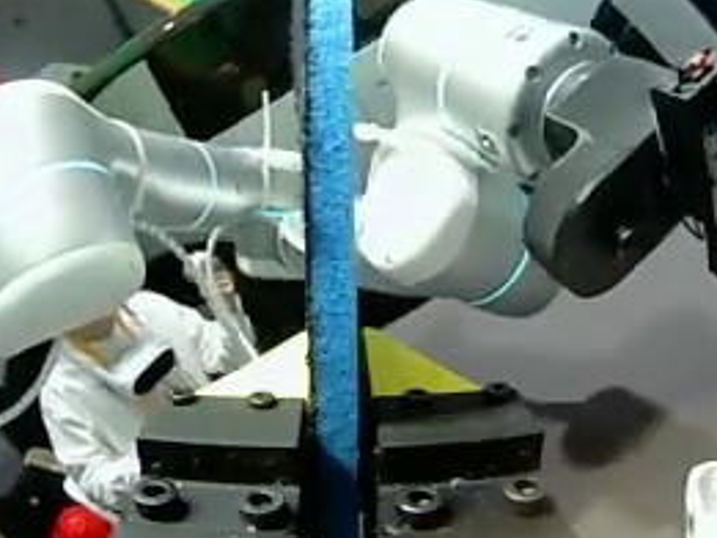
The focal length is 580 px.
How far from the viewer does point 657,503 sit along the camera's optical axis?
412 millimetres

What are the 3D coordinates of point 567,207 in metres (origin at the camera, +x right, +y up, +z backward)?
(0.086, 0.023, -0.230)

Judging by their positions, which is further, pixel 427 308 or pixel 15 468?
pixel 15 468

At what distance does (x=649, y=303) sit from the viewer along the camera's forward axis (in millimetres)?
651

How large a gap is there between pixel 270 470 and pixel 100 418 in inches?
48.42

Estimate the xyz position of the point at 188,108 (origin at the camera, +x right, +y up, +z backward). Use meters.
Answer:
(-0.810, 0.740, -2.597)

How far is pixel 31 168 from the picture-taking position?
364 mm

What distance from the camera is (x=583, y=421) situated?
56.2cm

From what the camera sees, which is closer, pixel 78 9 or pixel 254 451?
pixel 254 451

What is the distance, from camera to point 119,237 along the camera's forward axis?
0.400 metres

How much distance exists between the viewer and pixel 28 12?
204.93 inches

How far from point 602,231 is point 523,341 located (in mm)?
560

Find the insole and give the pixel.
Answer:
(328,319)

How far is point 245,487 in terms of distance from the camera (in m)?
0.084

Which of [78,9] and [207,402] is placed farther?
[78,9]

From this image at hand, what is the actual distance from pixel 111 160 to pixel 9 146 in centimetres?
8.5

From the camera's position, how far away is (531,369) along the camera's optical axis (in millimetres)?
707

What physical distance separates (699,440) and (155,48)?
278.3 cm
